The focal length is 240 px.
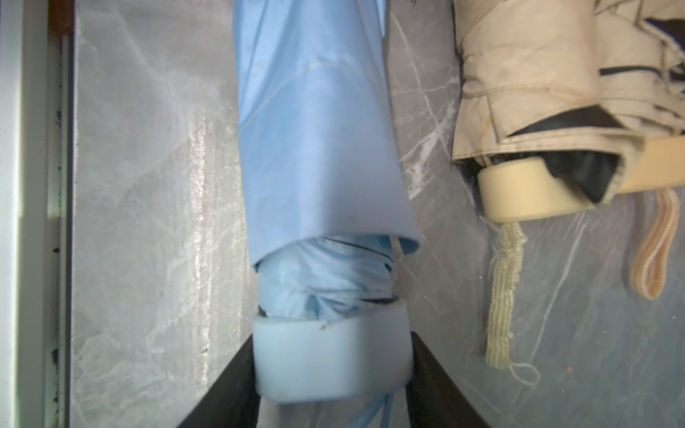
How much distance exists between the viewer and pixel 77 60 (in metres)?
0.108

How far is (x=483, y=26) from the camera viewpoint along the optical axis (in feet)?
0.358

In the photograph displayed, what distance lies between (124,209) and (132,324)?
0.047 m

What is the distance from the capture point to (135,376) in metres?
0.104

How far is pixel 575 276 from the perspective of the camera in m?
0.139

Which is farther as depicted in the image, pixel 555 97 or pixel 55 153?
pixel 55 153

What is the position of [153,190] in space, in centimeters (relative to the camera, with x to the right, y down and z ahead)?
(-8.3, -0.8, 10.9)

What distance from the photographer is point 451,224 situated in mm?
130

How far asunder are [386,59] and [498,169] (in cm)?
7.8

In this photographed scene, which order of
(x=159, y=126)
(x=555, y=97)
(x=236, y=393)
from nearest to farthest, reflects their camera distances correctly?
(x=236, y=393) < (x=555, y=97) < (x=159, y=126)

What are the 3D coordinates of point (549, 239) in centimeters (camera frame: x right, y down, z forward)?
(12.3, 1.6, 13.8)

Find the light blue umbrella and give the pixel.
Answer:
(326, 270)

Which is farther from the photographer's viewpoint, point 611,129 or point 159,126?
point 159,126

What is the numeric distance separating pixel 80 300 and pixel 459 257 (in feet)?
0.587

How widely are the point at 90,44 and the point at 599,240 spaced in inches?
11.23

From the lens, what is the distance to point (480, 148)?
0.106 m

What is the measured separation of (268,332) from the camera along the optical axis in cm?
7.0

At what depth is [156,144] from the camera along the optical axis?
4.35 inches
